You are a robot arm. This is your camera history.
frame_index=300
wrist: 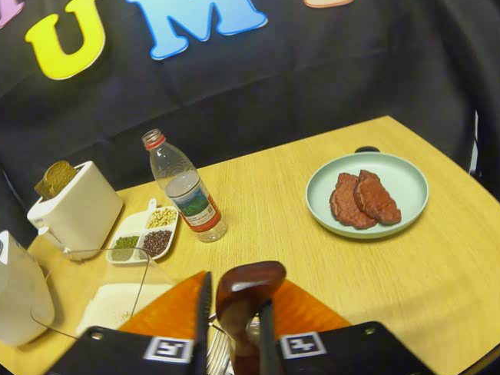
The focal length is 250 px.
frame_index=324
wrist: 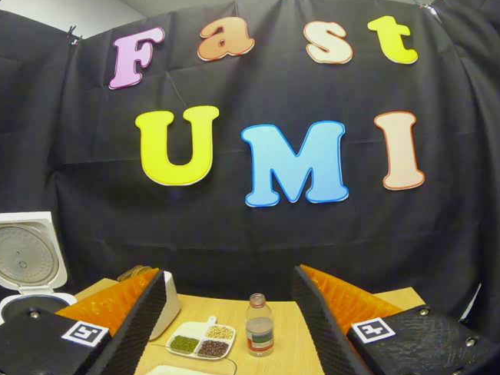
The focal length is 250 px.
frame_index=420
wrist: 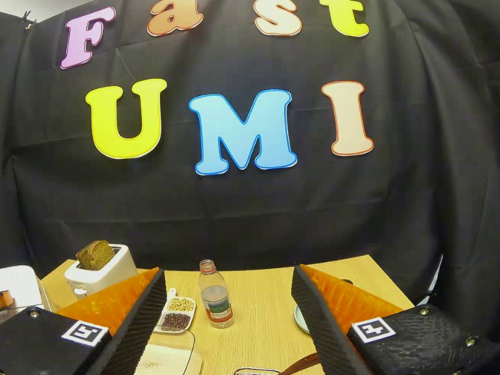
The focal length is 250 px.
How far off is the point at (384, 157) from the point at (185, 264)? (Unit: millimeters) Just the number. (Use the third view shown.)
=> 892
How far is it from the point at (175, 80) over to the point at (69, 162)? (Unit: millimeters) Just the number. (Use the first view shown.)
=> 539
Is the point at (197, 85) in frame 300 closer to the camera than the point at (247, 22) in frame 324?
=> yes
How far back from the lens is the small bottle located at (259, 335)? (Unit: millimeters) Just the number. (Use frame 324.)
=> 444
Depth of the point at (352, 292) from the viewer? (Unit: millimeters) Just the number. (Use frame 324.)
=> 113
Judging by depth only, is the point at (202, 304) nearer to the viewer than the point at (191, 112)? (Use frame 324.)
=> yes
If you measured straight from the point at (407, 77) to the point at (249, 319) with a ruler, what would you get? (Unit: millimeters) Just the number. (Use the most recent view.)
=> 1129
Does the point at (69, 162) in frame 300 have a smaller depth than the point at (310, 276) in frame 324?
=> no
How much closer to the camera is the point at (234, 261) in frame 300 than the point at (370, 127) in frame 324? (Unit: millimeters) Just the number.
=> 419
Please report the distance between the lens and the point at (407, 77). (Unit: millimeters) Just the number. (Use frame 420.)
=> 782
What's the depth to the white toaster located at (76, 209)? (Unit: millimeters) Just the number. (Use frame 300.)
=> 442
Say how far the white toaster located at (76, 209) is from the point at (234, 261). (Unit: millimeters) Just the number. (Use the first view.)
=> 365
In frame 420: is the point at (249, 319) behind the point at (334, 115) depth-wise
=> no
